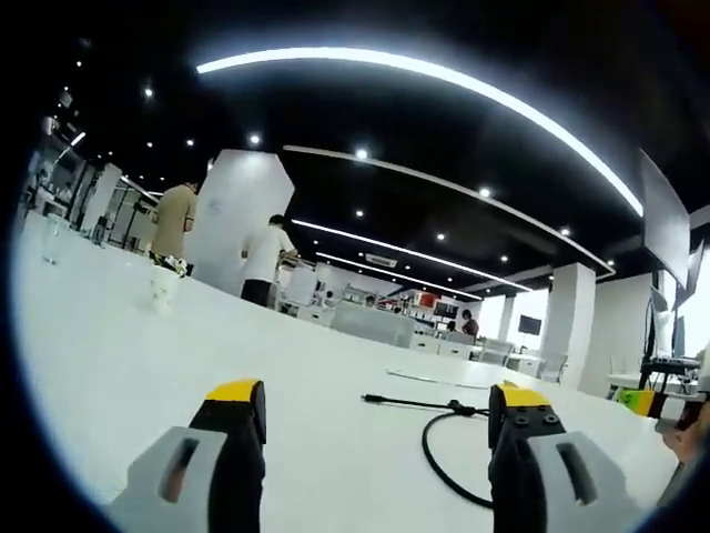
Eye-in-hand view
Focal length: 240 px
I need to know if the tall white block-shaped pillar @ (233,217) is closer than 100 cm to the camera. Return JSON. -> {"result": false}
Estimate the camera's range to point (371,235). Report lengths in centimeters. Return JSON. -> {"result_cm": 544.3}
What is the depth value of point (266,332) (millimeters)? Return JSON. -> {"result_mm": 587}
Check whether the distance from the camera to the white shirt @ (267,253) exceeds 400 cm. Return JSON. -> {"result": false}
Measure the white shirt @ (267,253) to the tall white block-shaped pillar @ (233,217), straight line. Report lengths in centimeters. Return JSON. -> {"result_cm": 95.5}
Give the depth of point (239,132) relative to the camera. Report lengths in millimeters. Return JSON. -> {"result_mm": 2778}
